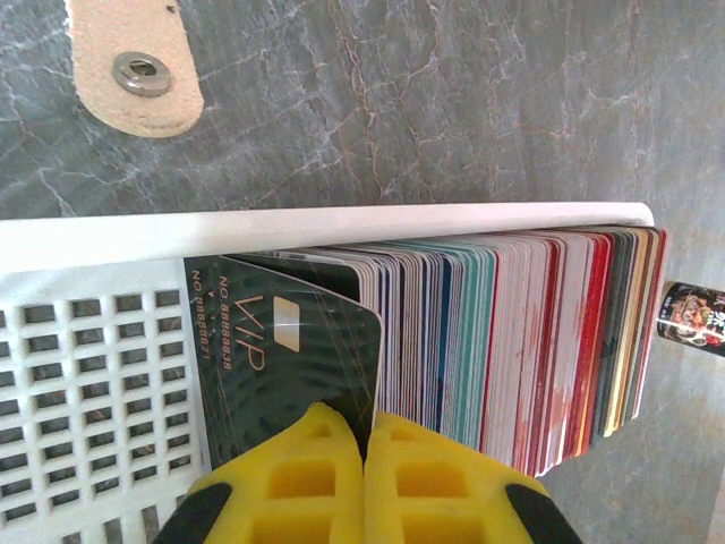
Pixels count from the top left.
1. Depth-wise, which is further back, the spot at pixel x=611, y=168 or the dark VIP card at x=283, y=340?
The spot at pixel x=611, y=168
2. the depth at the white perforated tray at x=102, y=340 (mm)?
~114mm
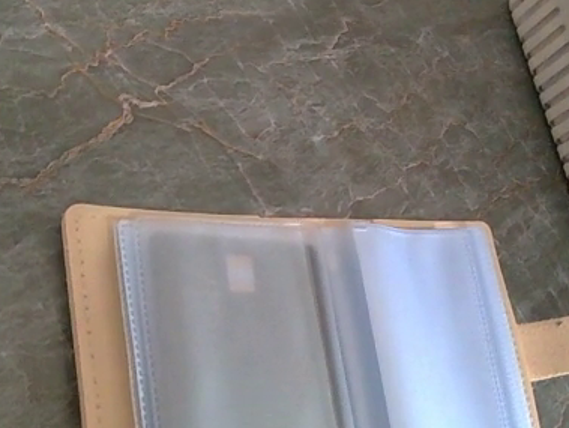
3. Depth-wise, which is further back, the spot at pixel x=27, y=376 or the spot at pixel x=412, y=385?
The spot at pixel x=412, y=385
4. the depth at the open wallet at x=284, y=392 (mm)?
~156mm
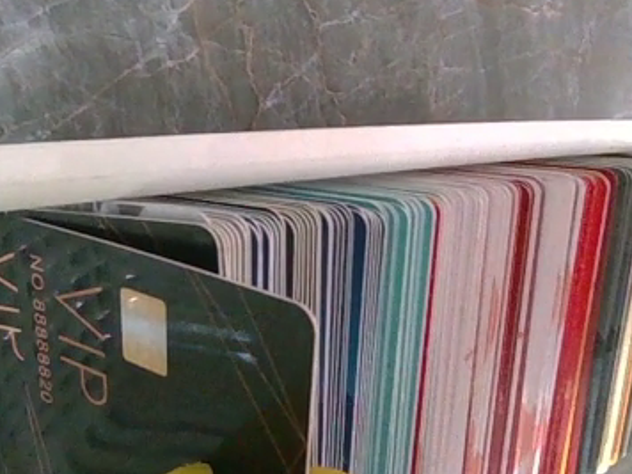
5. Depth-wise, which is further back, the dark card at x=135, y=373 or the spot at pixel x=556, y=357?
The spot at pixel x=556, y=357
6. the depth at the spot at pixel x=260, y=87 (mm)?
~154mm
